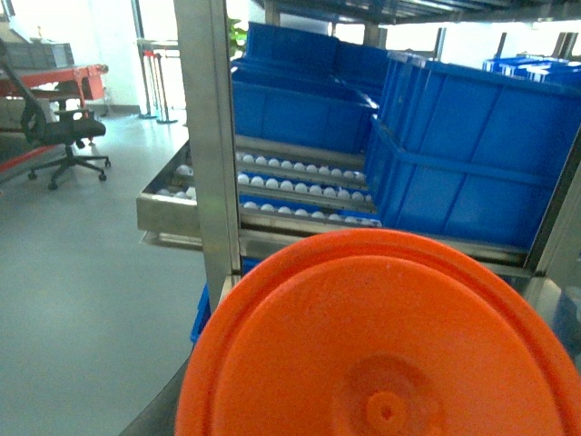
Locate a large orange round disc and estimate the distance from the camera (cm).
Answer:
[386, 341], 8.3 cm

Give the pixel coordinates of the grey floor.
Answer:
[82,309]

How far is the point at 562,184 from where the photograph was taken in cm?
62.5

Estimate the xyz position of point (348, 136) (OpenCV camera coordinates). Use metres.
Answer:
(0.160, -0.280, 1.153)

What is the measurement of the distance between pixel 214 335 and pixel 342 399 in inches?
1.25

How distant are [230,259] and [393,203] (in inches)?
13.55

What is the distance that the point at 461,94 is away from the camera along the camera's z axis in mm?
636

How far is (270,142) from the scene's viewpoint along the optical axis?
109.0 cm

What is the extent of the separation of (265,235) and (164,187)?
0.854ft

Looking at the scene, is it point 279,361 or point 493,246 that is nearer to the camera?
point 279,361

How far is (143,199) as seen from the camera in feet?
2.133

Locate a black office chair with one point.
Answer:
(59, 136)

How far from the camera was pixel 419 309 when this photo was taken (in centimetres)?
8.1

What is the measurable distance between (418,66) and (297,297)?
2.299 ft

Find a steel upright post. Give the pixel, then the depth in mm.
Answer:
(210,136), 544 mm

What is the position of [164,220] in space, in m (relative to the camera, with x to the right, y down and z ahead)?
(-0.246, -0.008, 0.672)

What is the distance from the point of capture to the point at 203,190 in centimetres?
58.9

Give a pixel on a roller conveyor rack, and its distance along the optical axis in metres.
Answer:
(271, 181), 0.902 metres

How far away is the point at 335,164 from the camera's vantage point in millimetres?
1101

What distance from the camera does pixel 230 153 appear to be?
1.835 feet

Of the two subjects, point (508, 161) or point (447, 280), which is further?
point (508, 161)

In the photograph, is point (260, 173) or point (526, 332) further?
point (260, 173)
